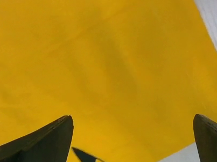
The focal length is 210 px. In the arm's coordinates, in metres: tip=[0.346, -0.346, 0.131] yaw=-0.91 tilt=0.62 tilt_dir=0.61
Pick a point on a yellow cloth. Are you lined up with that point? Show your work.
Yellow cloth: at (91, 44)
Where the gripper would land if it went straight down: (130, 86)
Error right in the image ≈ -0.043 m
Error up in the image ≈ 0.050 m
Image right, in the arm's axes = (cos(yaw), sin(yaw)) = (cos(-0.91), sin(-0.91)) = (0.614, -0.790)
Image up, in the arm's axes = (-sin(yaw), cos(yaw)) = (0.790, 0.614)
Move = error right * image right + error up * image up = -0.043 * (0.614, -0.790) + 0.050 * (0.790, 0.614) = (0.013, 0.065) m
Target = tip + move = (0.346, -0.346) + (0.013, 0.065) = (0.359, -0.281) m
Length of the move = sqrt(0.013^2 + 0.065^2) = 0.066 m
Lined up (within 0.02 m)? 0.066 >= 0.02, so no
